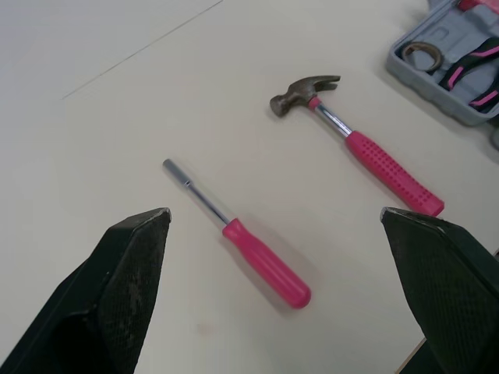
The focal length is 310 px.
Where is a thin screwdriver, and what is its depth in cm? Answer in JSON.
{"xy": [281, 278], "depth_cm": 23.1}
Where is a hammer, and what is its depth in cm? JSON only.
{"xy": [302, 93], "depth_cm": 29.6}
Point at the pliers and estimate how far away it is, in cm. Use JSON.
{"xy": [486, 54], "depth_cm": 30.8}
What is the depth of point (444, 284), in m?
0.070
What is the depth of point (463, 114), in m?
0.289
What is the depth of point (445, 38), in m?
0.327
